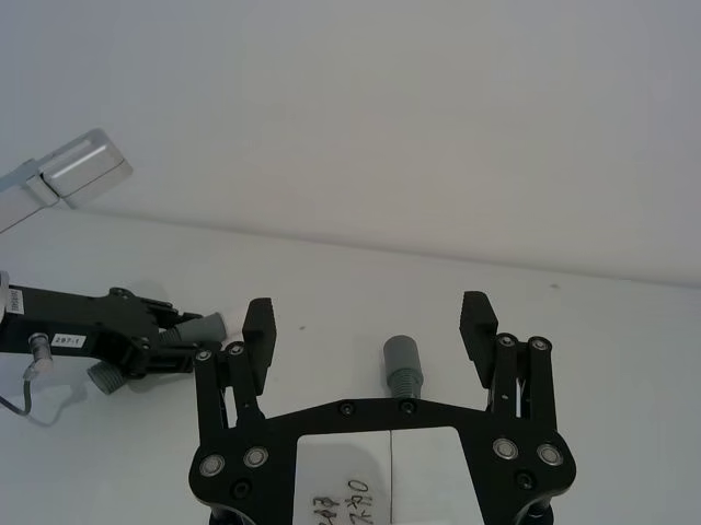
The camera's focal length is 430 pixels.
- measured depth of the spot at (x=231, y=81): 405 mm
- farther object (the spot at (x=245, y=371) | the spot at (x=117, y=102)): the spot at (x=117, y=102)
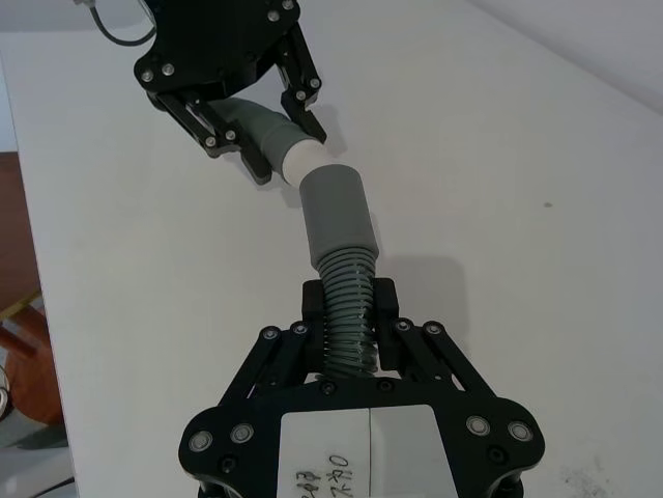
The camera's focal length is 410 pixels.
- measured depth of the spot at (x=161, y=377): 226 mm
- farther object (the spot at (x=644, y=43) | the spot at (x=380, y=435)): the spot at (x=644, y=43)
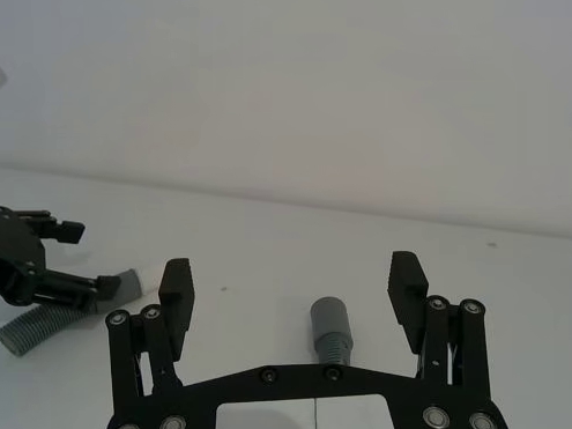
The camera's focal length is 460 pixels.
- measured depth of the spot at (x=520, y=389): 309 mm
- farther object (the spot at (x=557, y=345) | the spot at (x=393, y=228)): the spot at (x=393, y=228)
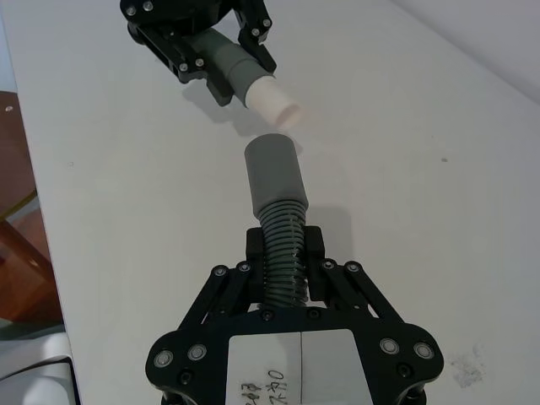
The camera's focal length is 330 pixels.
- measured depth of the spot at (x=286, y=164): 174 mm
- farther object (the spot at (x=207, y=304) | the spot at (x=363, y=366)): the spot at (x=207, y=304)
